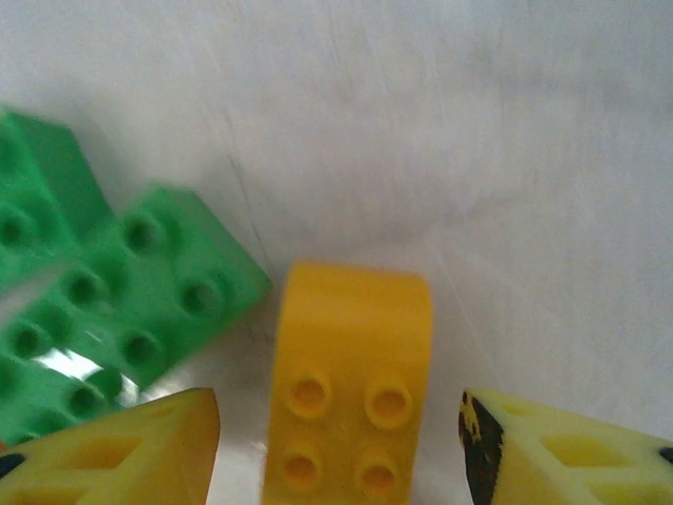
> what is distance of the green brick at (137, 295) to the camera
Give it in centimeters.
8.3
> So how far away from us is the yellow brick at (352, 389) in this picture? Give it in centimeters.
8.4
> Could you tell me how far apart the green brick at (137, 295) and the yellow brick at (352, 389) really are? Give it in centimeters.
4.8
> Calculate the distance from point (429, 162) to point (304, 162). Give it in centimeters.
3.0
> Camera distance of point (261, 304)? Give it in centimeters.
10.3
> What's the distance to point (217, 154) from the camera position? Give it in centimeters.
10.0
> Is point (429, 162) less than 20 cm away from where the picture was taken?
yes
